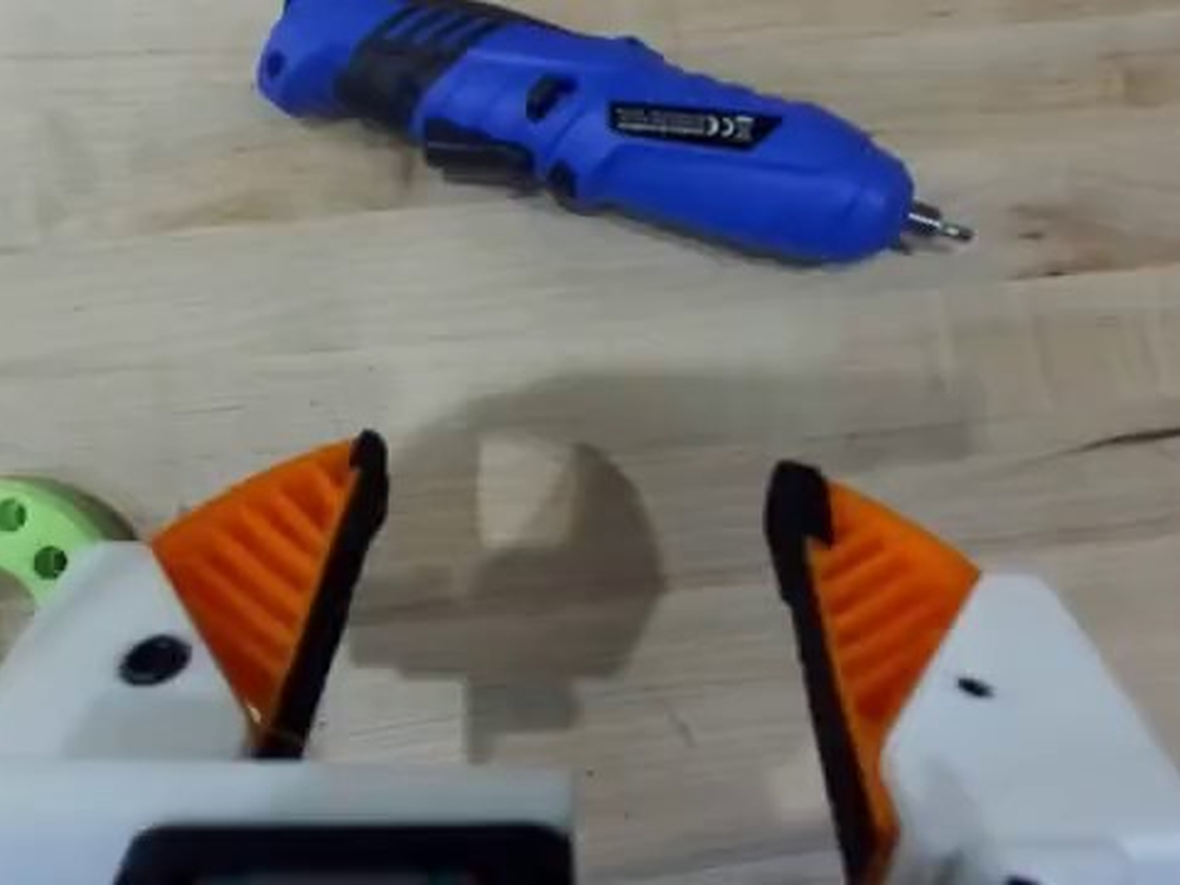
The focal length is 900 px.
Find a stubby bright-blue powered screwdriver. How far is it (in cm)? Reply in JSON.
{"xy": [532, 102], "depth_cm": 26.8}
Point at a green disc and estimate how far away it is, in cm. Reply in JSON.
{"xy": [13, 527], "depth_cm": 27.3}
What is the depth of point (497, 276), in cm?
30.2
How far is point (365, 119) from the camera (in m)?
0.304
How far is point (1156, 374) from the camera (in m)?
0.306
